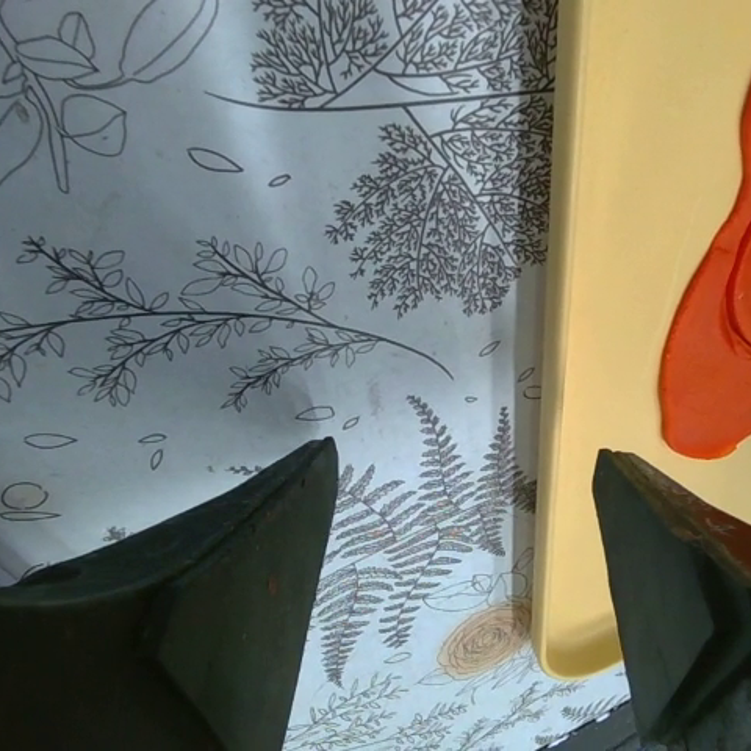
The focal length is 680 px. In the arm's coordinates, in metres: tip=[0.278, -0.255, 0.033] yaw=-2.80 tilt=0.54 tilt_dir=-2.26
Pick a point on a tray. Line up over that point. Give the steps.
Tray: pixel (656, 55)
Spot straight below the gripper: (426, 411)
Offset right in the picture ~ 0.051 m
Offset up in the picture ~ 0.078 m
Picture right, in the arm's axes = (cos(yaw), sin(yaw)) = (cos(-2.80), sin(-2.80)) = (-0.942, -0.335)
Picture up, in the arm's axes = (-sin(yaw), cos(yaw)) = (0.335, -0.942)
Move = offset right * picture right + offset up * picture up = 0.051 * (-0.942, -0.335) + 0.078 * (0.335, -0.942) = (-0.022, -0.091) m
New position = tip + move = (0.278, -0.255) + (-0.022, -0.091) = (0.256, -0.346) m
Length of the move = sqrt((-0.022)**2 + (-0.091)**2) = 0.094 m
Already lined up (within 0.02 m)? 0.094 >= 0.02, so no
